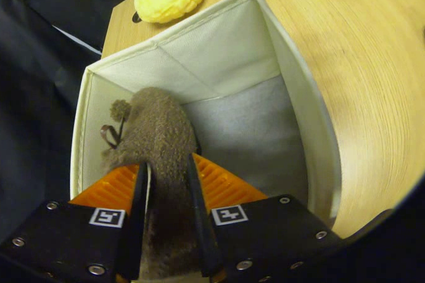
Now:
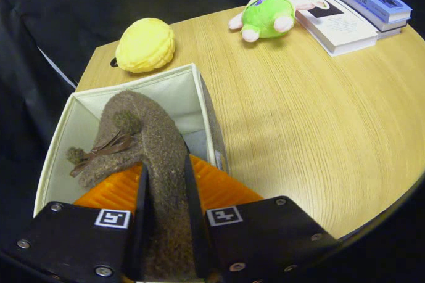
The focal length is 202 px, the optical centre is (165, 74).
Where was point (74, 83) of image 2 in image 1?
[99, 51]
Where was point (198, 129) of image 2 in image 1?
[265, 78]
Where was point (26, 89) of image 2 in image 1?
[52, 71]
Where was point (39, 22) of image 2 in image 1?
[46, 1]
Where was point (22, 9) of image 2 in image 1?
out of view
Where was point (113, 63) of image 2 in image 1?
[136, 19]
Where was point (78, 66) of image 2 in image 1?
[100, 32]
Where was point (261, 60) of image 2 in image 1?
out of view
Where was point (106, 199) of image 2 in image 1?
on the gripper
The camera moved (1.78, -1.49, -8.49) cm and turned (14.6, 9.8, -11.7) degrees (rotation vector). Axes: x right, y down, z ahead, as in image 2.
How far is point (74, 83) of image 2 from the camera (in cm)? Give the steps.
Same point in image 1: (99, 51)
Lens distortion: too large to triangulate
Depth ~ 104.3 cm
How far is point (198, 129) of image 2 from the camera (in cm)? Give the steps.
Same point in image 1: (265, 78)
Lens distortion: too large to triangulate
Depth ~ 31.6 cm
